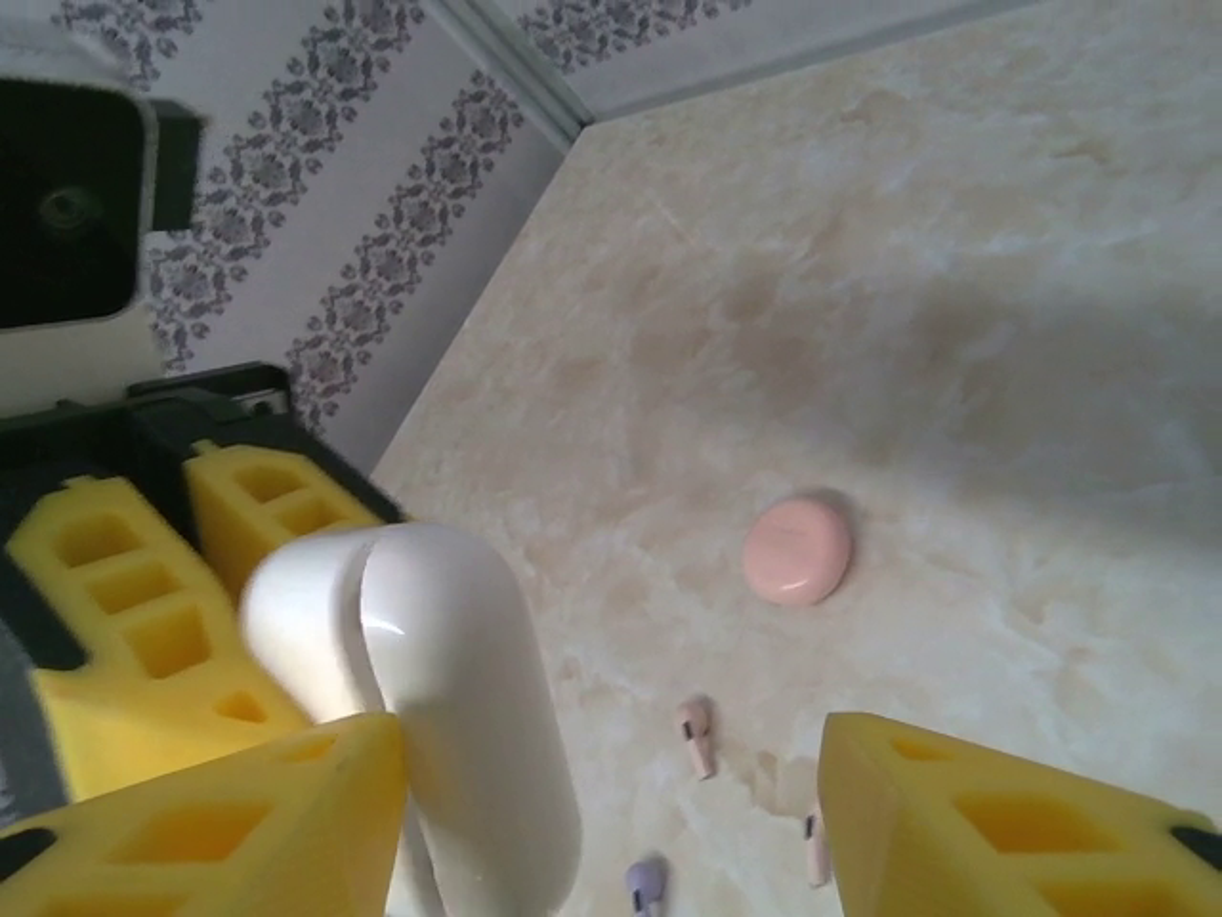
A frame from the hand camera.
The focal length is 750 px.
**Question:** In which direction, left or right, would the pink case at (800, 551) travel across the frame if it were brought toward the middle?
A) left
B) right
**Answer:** A

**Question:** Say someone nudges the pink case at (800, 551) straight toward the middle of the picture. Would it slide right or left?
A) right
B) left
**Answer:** B

